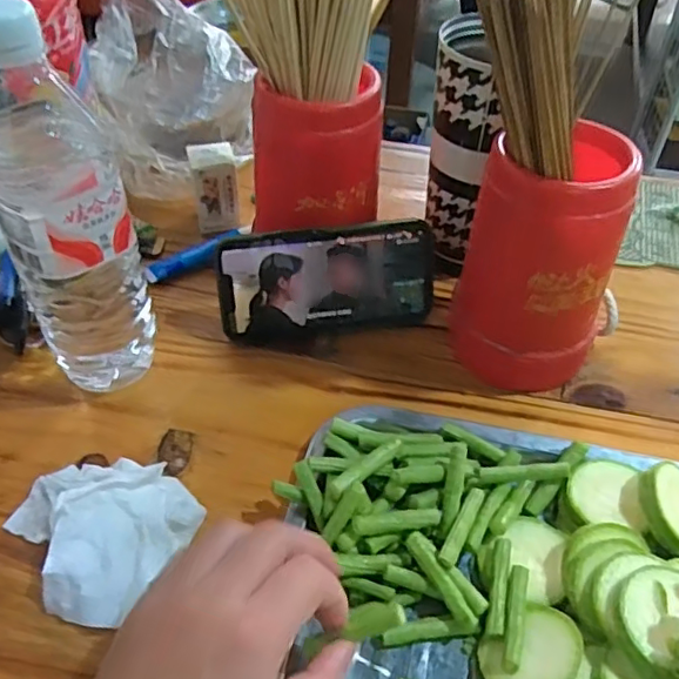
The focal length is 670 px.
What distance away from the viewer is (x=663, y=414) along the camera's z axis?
1.407 feet

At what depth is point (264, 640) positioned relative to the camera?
25.0 centimetres

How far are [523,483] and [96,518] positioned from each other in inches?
9.16

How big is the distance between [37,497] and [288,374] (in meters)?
0.17

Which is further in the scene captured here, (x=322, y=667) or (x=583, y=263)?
(x=583, y=263)

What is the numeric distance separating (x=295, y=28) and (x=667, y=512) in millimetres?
336

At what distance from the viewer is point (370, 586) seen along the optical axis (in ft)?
1.10

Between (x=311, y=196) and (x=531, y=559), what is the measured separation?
254 mm

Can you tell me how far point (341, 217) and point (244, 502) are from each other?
193 millimetres

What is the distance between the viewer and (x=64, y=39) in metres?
0.46

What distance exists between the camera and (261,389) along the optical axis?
440 millimetres

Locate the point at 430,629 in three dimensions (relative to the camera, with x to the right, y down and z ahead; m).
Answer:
(0.045, 0.142, 0.327)

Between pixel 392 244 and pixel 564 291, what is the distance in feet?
0.40

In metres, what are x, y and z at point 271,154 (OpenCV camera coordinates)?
(-0.044, -0.119, 0.430)

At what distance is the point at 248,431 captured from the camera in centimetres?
41.6

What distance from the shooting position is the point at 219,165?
0.51 meters

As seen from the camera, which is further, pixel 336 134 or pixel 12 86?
pixel 336 134

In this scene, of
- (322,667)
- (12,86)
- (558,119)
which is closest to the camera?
(322,667)

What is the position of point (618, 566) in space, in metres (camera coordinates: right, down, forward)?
(0.134, 0.109, 0.320)

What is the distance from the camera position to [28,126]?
12.32 inches

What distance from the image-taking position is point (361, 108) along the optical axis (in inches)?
16.36

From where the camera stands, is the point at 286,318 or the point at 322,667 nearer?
the point at 322,667

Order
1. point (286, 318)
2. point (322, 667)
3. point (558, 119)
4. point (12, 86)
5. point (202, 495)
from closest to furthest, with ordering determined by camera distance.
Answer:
point (322, 667), point (12, 86), point (558, 119), point (202, 495), point (286, 318)
